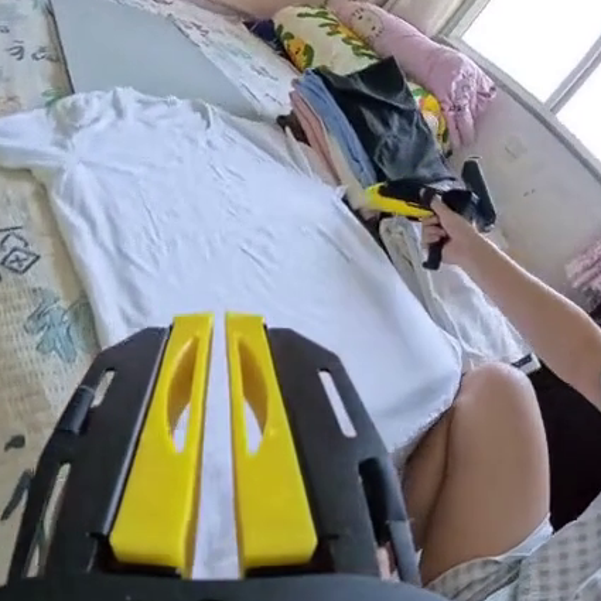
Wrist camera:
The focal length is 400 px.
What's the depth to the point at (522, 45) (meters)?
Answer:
1.765 m.
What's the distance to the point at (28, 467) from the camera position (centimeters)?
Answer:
21.9 cm.
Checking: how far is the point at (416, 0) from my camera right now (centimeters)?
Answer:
179.8 cm.
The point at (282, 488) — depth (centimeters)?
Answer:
7.0 cm.
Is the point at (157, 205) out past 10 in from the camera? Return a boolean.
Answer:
True
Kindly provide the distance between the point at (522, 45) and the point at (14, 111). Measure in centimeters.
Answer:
239.3 cm.
